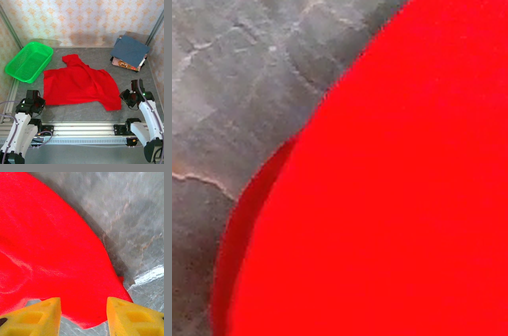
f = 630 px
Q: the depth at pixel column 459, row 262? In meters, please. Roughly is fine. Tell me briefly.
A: Close to 0.17 m.
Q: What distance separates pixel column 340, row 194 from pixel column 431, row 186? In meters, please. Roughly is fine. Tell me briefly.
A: They're about 0.03 m apart.
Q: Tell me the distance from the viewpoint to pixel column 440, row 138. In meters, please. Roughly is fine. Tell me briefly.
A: About 0.17 m from the camera.
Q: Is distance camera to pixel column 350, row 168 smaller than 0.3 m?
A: Yes.
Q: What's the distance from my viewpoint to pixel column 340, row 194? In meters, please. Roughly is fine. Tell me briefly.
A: Pixel column 340, row 194 sits about 0.15 m away.
